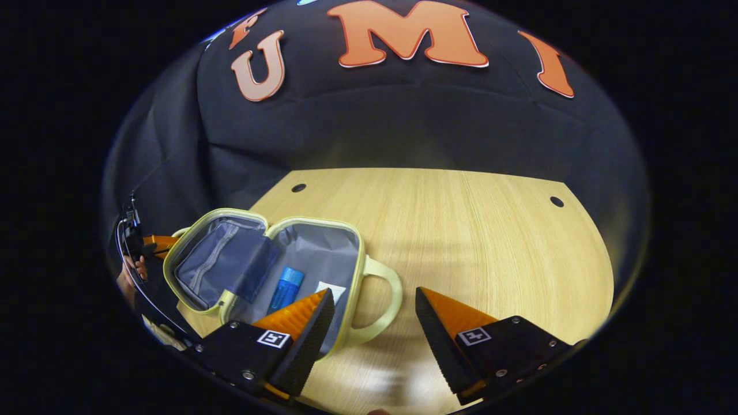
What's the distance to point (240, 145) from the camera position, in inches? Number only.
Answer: 23
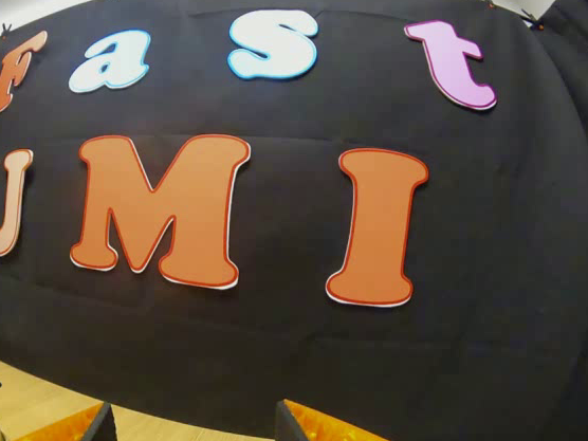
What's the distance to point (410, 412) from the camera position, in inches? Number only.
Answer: 22
